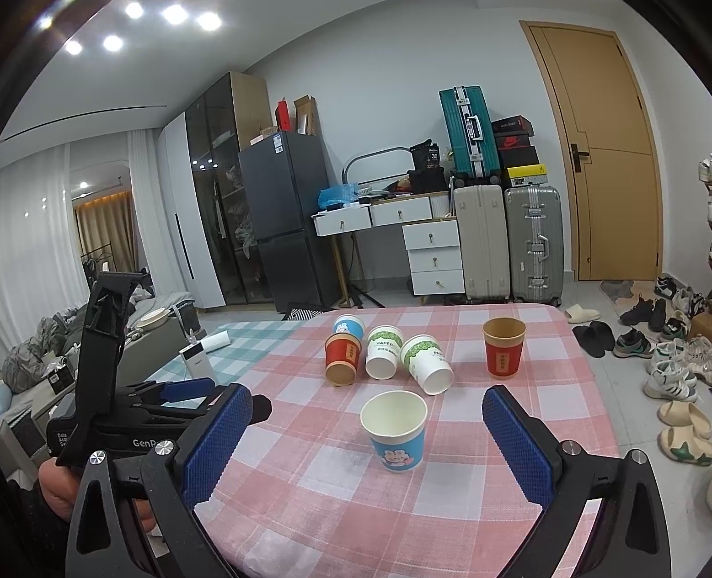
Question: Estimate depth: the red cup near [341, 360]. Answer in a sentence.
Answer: Its depth is about 0.48 m.

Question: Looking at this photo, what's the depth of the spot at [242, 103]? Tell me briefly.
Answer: Roughly 2.18 m.

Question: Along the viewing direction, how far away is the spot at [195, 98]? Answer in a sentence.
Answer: The camera is 2.31 m from the spot at [195, 98].

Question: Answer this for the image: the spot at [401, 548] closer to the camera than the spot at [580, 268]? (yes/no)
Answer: yes

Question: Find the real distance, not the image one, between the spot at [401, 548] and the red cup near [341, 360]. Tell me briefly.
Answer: Around 0.33 m.

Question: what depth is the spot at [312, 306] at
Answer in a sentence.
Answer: I'd say 2.32 m.

